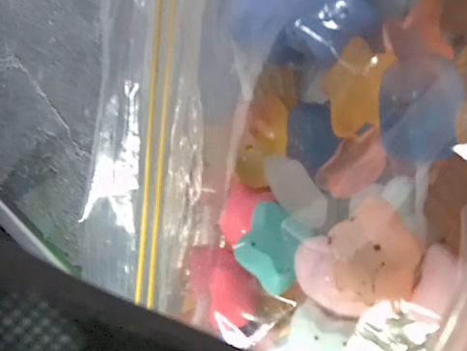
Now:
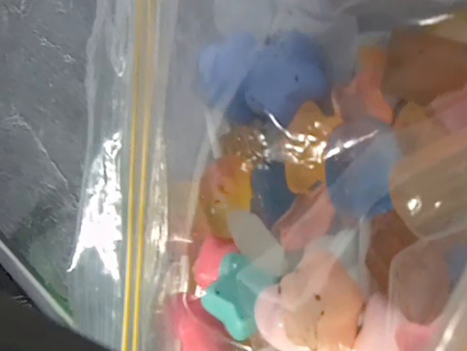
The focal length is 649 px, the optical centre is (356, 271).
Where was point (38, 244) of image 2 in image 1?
[35, 195]
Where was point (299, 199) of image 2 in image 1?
[346, 143]
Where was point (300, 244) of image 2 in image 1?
[349, 192]
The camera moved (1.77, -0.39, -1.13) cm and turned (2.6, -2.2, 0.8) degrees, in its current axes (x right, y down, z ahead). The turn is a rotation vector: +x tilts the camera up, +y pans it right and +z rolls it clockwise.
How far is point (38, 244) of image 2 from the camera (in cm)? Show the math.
Match in image 1: (35, 195)
Lens distortion: small
Corrected for the turn = (35, 195) rotated by (-2.6, 2.2, -0.8) degrees = (66, 230)
Disparity in x = 66 - 38 = 28 px
Pixels from centre = 66 - 356 = -290 px
Depth = (focal length × move right - pixels from centre × move ahead) / disparity = (649 × 1.77 - (-290) × (-1.13)) / 28 = (1148.73 - 327.7) / 28 = 821.03 / 28 = 29.3 cm
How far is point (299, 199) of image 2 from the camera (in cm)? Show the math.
Match in image 1: (346, 143)
Lens distortion: small, but non-square pixels can throw off triangulation
Depth by eye ≈ 16.0 cm
